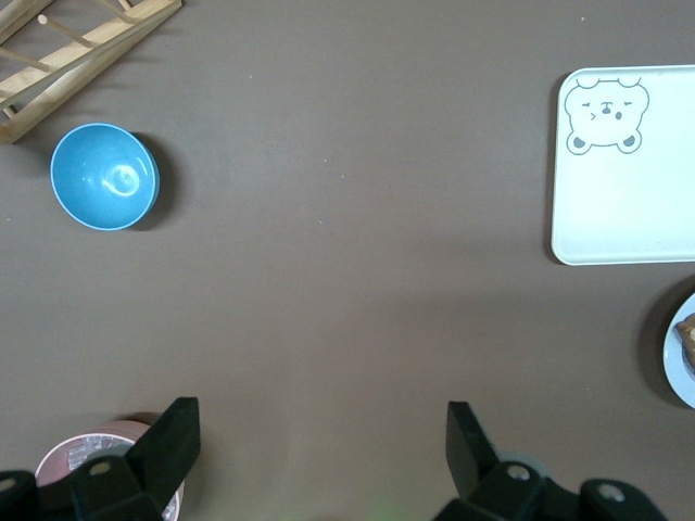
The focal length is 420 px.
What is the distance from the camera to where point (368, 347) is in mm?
628

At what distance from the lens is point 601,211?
593 mm

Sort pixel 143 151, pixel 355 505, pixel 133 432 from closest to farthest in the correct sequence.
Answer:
pixel 143 151
pixel 133 432
pixel 355 505

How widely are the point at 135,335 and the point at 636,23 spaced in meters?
0.823

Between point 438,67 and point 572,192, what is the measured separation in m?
0.256

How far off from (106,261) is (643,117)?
0.780 meters

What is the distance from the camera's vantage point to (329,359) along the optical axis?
0.631 metres

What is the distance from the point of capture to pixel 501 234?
60.2cm

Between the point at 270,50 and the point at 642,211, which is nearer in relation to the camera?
the point at 270,50

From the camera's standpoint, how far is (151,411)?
64.4 cm

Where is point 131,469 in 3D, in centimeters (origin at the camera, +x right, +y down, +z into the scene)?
(-5.8, 5.4, 11.1)

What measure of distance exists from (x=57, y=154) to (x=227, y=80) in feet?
0.772

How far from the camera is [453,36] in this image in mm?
556

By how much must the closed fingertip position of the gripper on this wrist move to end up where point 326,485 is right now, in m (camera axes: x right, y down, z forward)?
(-0.029, 0.289, 0.501)

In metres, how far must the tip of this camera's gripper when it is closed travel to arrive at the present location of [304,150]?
0.474

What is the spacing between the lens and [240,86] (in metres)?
0.566

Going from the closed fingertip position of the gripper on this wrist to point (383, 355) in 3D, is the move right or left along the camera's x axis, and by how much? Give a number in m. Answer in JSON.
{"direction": "right", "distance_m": 0.060}

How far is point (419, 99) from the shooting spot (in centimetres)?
57.0

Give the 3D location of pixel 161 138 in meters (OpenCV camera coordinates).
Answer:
(-0.261, -0.175, 0.577)

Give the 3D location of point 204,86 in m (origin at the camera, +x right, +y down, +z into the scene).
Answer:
(-0.198, -0.242, 0.566)

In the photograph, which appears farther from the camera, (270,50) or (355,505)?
(355,505)

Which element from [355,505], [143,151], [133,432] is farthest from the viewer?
[355,505]

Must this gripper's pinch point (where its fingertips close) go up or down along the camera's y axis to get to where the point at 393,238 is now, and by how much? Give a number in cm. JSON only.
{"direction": "up", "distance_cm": 10.1}

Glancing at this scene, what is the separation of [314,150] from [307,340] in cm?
27.4

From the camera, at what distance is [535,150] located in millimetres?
582

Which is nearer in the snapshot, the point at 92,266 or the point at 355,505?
the point at 92,266

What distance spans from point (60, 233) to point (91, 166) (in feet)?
0.384
